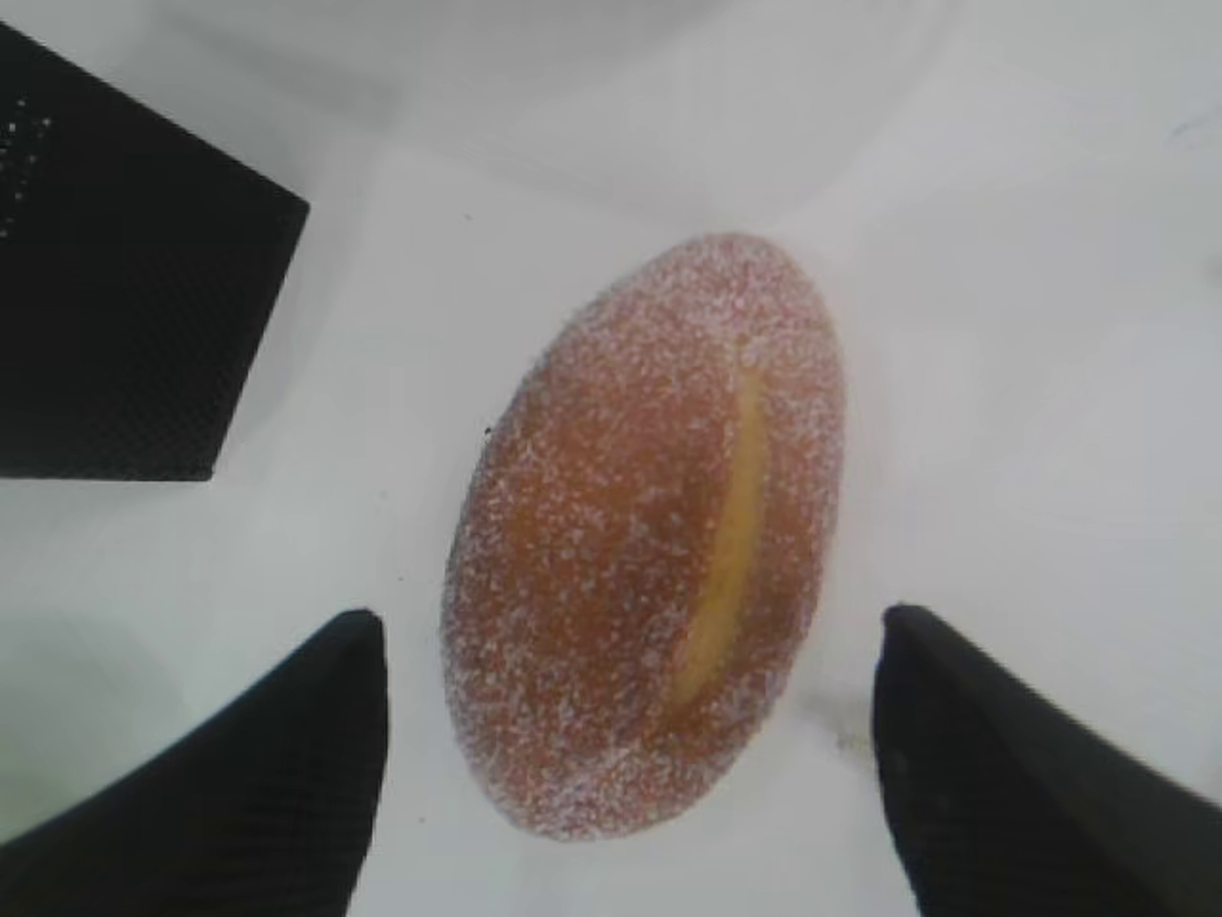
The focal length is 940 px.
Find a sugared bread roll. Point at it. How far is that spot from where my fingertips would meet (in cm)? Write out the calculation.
Where the fingertips would meet: at (630, 674), depth: about 12.0 cm
Sugared bread roll: at (634, 572), depth: about 14.0 cm
Ahead = object depth - fingertip depth = 14.0 - 12.0 = 2.0 cm
Right of the fingertips: about 0.1 cm
Down from the fingertips: about -1.0 cm
Straight-line distance = sqrt(ahead^2 + right^2 + down^2) = sqrt(2.0^2 + 0.1^2 + (-1.0)^2) = 2.2 cm
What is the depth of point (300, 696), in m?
0.094
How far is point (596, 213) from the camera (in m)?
0.210
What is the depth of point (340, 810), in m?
0.103
